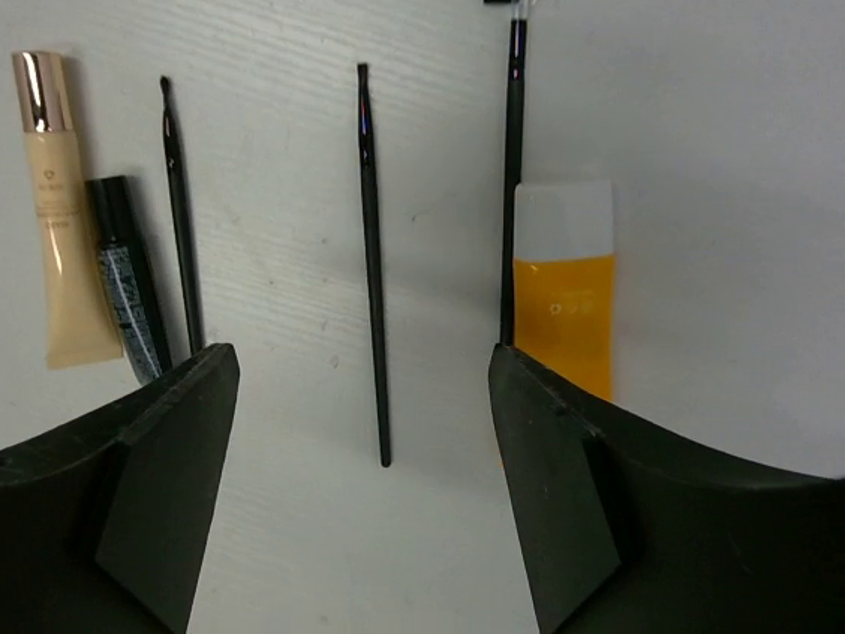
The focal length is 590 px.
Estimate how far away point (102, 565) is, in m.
0.07
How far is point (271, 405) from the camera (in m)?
0.25
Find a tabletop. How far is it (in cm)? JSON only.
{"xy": [725, 140], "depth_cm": 20.7}
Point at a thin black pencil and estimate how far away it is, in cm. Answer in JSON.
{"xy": [369, 215], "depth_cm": 22.6}
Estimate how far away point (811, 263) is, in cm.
21.4
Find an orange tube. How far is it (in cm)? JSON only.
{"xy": [564, 311], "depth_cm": 20.9}
